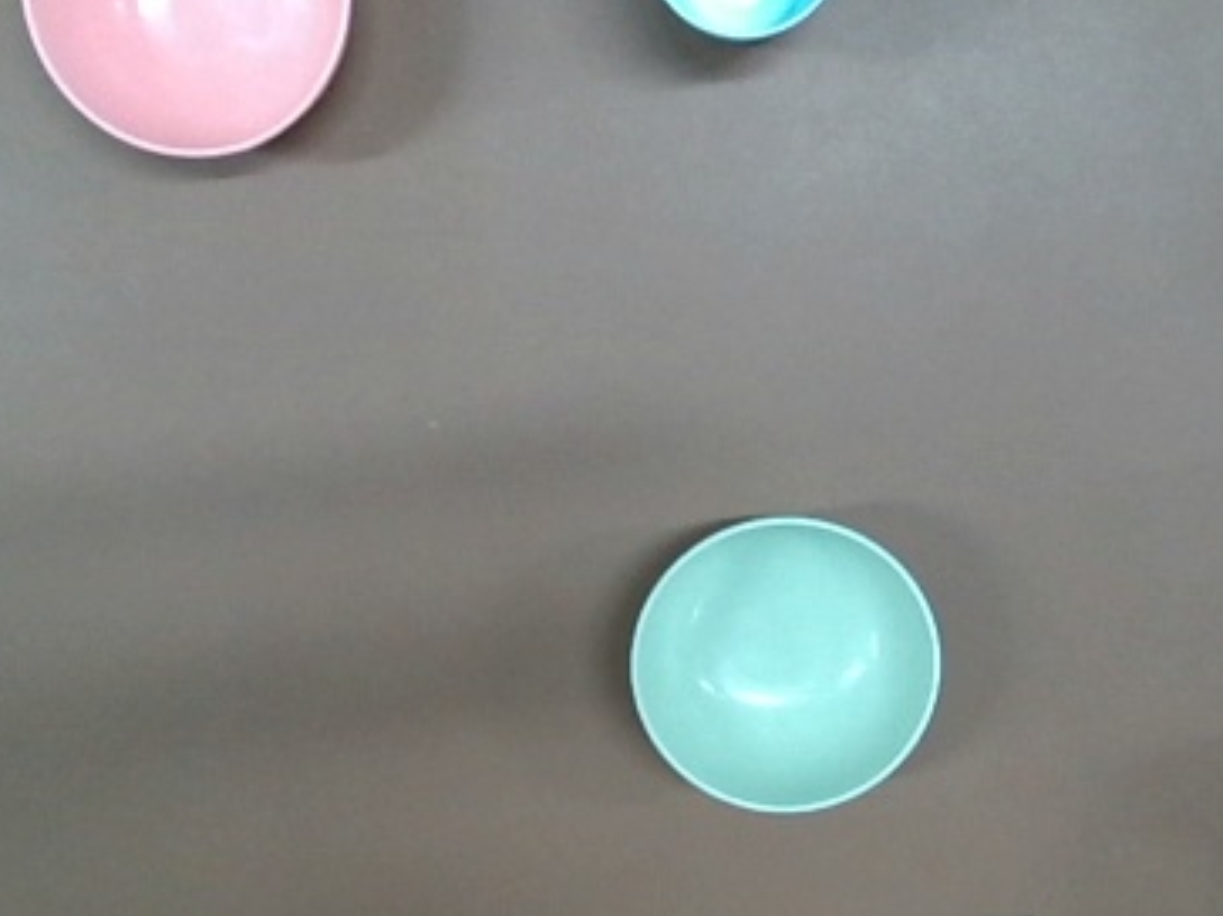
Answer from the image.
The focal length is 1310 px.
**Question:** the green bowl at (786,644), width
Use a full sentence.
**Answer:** The green bowl at (786,644) measures 13.8 cm across.

